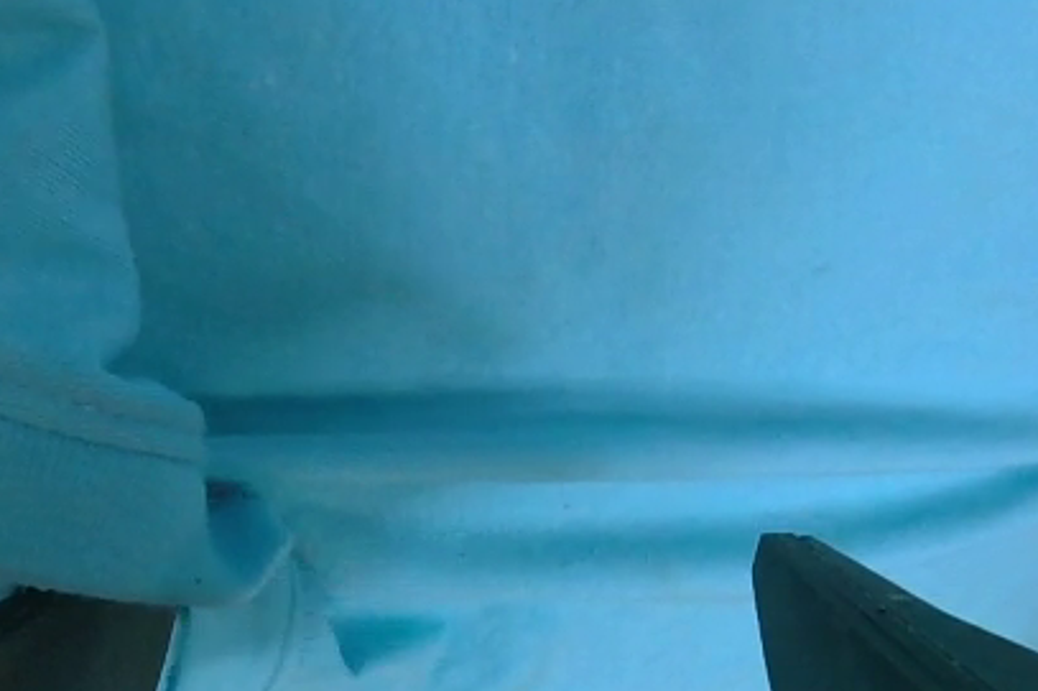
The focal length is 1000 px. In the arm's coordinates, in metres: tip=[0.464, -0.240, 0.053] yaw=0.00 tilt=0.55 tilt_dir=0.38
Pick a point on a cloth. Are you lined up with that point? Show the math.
Cloth: pixel (368, 235)
Going straight down, the gripper lands at: (397, 457)
Error right in the image ≈ -0.001 m
Error up in the image ≈ 0.042 m
Image right, in the arm's axes = (cos(yaw), sin(yaw)) = (cos(0.00), sin(0.00)) = (1.000, 0.000)
Image up, in the arm's axes = (-sin(yaw), cos(yaw)) = (0.000, 1.000)
Move = error right · image right + error up · image up = -0.001 · (1.000, 0.000) + 0.042 · (0.000, 1.000) = (-0.001, 0.042) m
New position = tip + move = (0.464, -0.240) + (-0.001, 0.042) = (0.463, -0.198) m
Length of the move = √((-0.001)² + 0.042²) = 0.042 m
Lined up (within 0.02 m)? 0.042 ≥ 0.02, so no
